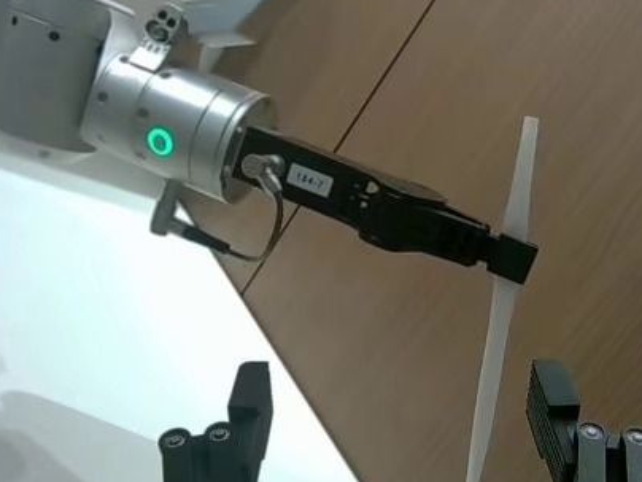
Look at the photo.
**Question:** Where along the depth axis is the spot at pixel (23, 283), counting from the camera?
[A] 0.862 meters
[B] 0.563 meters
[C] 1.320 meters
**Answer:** B

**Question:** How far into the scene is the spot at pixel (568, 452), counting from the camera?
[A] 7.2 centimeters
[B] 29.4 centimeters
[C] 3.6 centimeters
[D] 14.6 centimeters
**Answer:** D

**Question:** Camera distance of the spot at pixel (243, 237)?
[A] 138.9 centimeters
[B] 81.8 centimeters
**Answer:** B

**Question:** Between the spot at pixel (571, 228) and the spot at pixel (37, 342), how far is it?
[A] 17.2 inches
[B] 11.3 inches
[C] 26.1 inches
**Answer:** A

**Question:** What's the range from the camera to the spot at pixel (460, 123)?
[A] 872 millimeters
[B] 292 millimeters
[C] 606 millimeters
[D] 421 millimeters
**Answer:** C

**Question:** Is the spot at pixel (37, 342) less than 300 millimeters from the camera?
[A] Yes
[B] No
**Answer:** B

